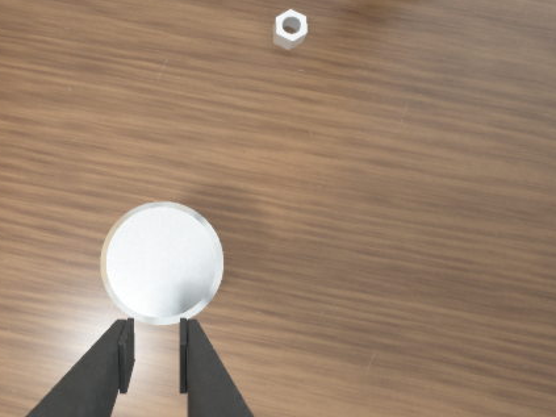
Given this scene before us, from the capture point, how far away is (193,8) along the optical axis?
37.1cm

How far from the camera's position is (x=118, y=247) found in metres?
0.20

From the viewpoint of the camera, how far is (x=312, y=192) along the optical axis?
360 millimetres

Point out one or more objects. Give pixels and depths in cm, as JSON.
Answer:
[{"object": "nut", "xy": [293, 23], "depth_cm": 38.1}, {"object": "can", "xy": [162, 263], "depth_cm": 20.2}]

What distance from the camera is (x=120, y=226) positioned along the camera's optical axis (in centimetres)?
20.1

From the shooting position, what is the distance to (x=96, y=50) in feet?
1.12

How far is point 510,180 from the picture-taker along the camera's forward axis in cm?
40.0

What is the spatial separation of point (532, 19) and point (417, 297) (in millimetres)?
272

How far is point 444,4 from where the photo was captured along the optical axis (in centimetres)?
42.3

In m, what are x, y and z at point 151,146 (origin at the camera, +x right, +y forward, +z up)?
(-0.110, 0.336, 0.053)

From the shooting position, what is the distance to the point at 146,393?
295 mm

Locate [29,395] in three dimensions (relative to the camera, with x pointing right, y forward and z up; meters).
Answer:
(-0.194, 0.273, -0.147)

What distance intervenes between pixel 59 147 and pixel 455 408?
0.38m
